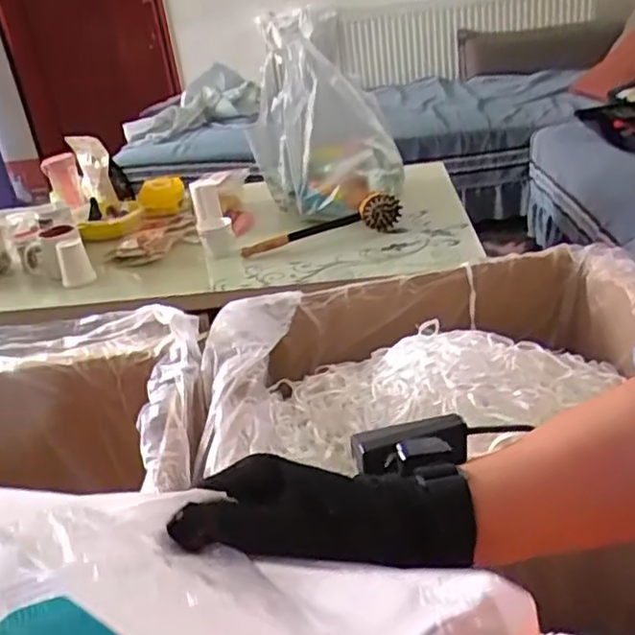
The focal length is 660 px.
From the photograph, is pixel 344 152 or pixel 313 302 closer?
pixel 313 302

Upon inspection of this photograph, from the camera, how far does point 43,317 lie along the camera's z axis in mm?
1342

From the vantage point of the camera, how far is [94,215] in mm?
1653

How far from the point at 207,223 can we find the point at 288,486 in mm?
1164

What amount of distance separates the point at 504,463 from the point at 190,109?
105.80 inches

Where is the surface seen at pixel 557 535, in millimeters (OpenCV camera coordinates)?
(133, 121, 367)

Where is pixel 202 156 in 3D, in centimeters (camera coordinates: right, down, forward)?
(-42.2, -59.2, 243.7)

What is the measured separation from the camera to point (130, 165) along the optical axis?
2.350 meters

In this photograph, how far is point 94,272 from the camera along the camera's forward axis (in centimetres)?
139.9

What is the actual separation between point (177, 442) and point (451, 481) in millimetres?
390

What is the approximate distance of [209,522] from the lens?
1.008ft

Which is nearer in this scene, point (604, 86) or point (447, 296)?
point (447, 296)

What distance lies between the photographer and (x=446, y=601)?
0.251m

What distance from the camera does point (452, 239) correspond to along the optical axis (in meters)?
1.427

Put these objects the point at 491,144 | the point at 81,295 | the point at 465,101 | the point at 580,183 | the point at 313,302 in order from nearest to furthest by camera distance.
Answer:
the point at 313,302 → the point at 81,295 → the point at 580,183 → the point at 491,144 → the point at 465,101

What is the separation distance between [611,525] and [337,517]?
0.163 m

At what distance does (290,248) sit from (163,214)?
44.6 centimetres

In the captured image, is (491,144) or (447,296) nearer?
(447,296)

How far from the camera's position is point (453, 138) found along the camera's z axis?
2345 mm

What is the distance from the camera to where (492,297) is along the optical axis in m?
0.995

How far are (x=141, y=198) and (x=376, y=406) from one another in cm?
114.9

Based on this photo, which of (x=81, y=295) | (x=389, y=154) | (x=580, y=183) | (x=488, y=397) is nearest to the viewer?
(x=488, y=397)

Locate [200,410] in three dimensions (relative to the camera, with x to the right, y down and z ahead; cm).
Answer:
(-13.9, 11.1, 79.1)
